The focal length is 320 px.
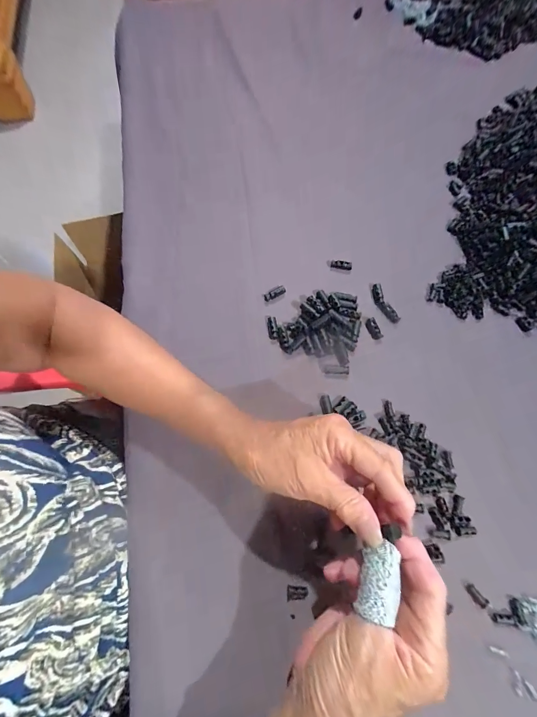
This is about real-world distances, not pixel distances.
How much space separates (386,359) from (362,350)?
0.173 ft

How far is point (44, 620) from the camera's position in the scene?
207mm

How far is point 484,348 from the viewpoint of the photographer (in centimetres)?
60.4

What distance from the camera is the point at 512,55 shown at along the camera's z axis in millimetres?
547

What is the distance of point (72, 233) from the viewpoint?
738mm

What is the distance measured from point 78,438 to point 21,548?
0.14m

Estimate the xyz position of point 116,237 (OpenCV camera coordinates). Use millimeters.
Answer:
(-351, -279, 744)

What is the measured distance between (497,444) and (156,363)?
0.65m

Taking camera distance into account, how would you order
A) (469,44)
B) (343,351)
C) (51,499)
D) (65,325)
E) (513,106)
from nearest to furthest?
1. (51,499)
2. (65,325)
3. (343,351)
4. (513,106)
5. (469,44)

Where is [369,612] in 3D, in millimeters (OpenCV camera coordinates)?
(58, 146, 185)

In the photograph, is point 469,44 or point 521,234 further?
point 469,44

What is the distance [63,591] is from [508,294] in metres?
0.49

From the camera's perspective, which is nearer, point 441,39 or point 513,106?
point 513,106

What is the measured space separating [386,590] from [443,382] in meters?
0.54

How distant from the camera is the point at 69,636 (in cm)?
21.3

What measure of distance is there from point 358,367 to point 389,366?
61 mm

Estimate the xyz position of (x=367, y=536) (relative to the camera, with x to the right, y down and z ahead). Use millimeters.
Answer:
(63, 114, 207)

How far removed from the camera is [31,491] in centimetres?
21.2

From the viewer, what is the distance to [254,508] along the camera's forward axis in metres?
0.28

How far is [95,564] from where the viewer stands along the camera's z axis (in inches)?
9.88

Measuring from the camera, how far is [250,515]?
284 millimetres

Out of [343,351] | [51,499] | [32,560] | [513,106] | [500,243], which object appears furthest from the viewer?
[513,106]

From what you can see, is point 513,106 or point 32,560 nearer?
point 32,560
